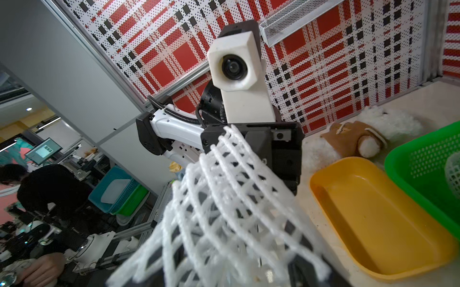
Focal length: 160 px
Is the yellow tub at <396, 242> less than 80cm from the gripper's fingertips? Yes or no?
Yes
